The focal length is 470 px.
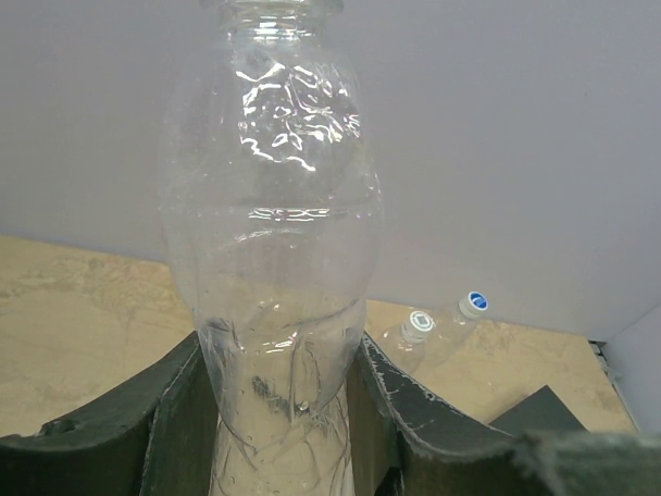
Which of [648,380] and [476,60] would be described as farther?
[648,380]

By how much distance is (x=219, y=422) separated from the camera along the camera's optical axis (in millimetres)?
117

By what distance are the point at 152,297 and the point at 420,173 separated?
43.5cm

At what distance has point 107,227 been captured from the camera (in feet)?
2.287

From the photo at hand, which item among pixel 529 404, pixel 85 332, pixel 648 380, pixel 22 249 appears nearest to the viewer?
pixel 85 332

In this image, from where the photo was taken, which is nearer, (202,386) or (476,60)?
(202,386)

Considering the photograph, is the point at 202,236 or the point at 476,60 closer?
the point at 202,236

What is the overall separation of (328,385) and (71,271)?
68.1 cm

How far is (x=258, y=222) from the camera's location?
10.0 centimetres

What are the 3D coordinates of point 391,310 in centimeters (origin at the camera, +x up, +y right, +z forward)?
(-11.3, 11.0, 85.3)

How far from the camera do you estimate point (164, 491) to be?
7.5cm

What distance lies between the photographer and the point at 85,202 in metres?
0.662

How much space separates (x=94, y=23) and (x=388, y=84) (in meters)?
0.339

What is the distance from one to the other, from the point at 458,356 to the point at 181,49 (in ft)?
2.123

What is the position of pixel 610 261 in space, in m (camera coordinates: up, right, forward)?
(-0.024, 0.487, 0.835)

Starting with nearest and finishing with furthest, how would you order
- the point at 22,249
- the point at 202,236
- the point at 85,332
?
1. the point at 202,236
2. the point at 85,332
3. the point at 22,249

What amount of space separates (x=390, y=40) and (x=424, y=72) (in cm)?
5.9

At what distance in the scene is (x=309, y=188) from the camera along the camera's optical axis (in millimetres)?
102

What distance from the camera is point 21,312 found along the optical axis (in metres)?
0.606

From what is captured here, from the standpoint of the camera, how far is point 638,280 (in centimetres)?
87.6

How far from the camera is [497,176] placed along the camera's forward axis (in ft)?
2.257

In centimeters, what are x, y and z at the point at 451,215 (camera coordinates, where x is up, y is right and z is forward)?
(4.9, 18.6, 73.4)
